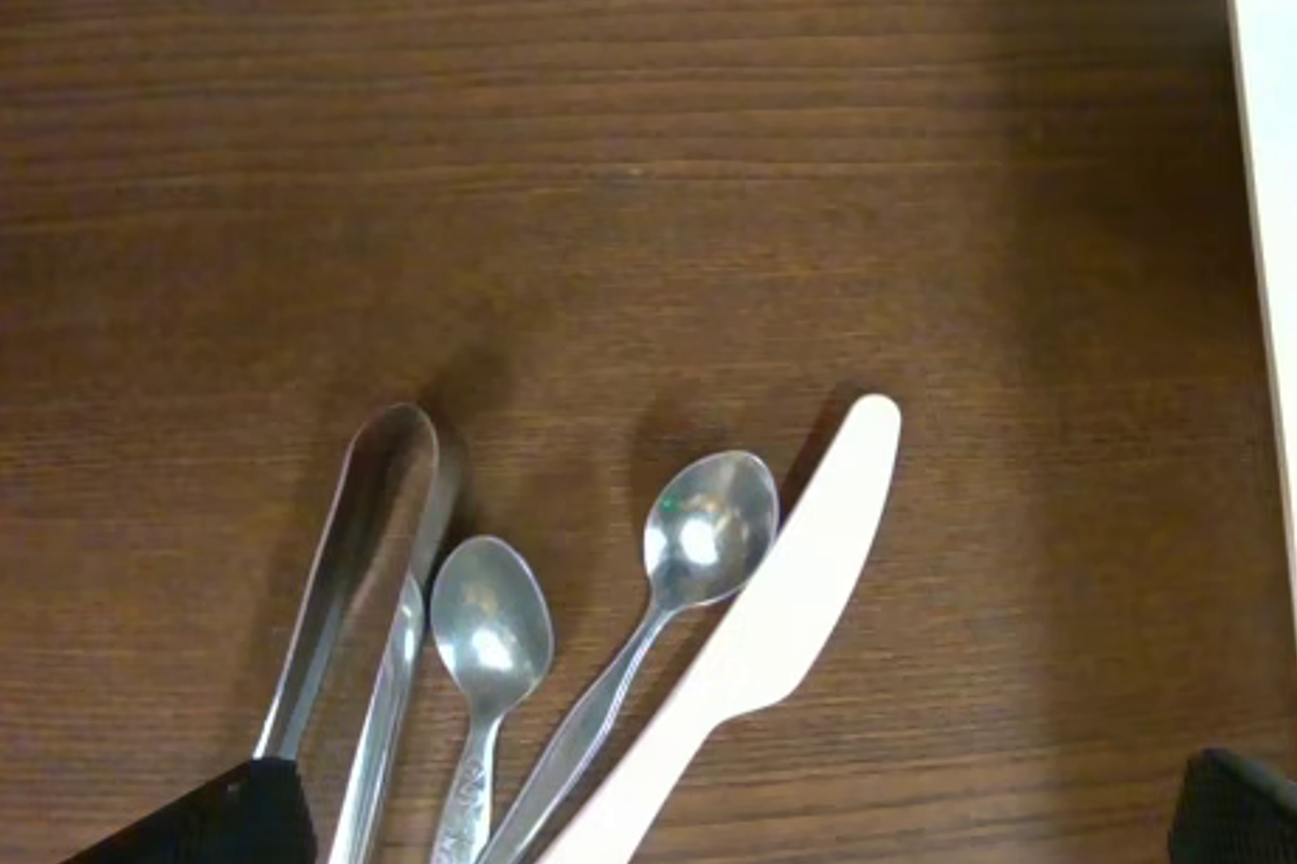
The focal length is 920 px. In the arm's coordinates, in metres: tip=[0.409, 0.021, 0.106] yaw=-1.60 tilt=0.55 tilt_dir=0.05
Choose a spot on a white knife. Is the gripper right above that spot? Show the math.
White knife: pixel (766, 643)
Spot straight below the gripper: (765, 677)
Gap right in the picture ≈ 0.001 m
Gap up in the picture ≈ 0.008 m
Picture right, in the arm's axes = (cos(yaw), sin(yaw)) = (cos(-1.60), sin(-1.60)) = (-0.029, -1.000)
Picture up, in the arm's axes = (-sin(yaw), cos(yaw)) = (1.000, -0.029)
Move = gap right * picture right + gap up * picture up = 0.001 * (-0.029, -1.000) + 0.008 * (1.000, -0.029) = (0.008, -0.001) m
Target = tip + move = (0.409, 0.021) + (0.008, -0.001) = (0.417, 0.020) m
Distance to move = sqrt(0.008^2 + (-0.001)^2) = 0.008 m
Lined up (within 0.02 m)? 0.008 < 0.02, so yes
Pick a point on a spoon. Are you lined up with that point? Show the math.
Spoon: pixel (493, 620)
Spot straight below the gripper: (765, 677)
Gap right in the picture ≈ -0.057 m
Gap up in the picture ≈ 0.013 m
Picture right, in the arm's axes = (cos(yaw), sin(yaw)) = (cos(-1.60), sin(-1.60)) = (-0.029, -1.000)
Picture up, in the arm's axes = (-sin(yaw), cos(yaw)) = (1.000, -0.029)
Move = gap right * picture right + gap up * picture up = -0.057 * (-0.029, -1.000) + 0.013 * (1.000, -0.029) = (0.015, 0.057) m
Target = tip + move = (0.409, 0.021) + (0.015, 0.057) = (0.424, 0.078) m
Distance to move = sqrt(0.015^2 + 0.057^2) = 0.059 m
Lined up (within 0.02 m)? 0.059 >= 0.02, so no
